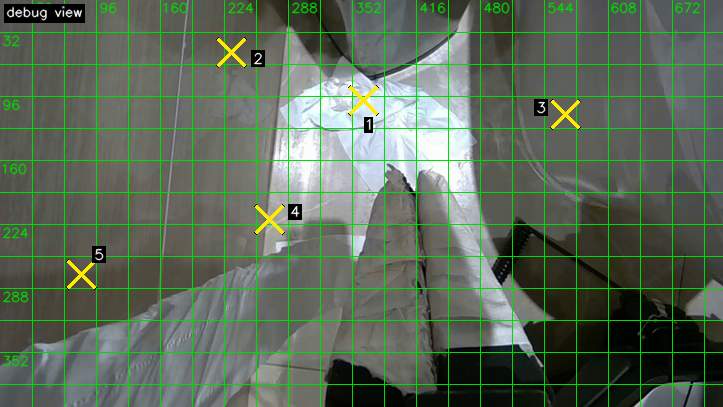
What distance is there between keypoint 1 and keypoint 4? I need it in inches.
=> 8.8
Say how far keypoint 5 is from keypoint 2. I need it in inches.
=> 10.7
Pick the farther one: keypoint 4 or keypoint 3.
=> keypoint 4
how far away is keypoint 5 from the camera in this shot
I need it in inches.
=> 9.4
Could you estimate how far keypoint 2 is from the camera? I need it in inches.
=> 16.8
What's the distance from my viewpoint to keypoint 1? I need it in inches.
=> 23.9
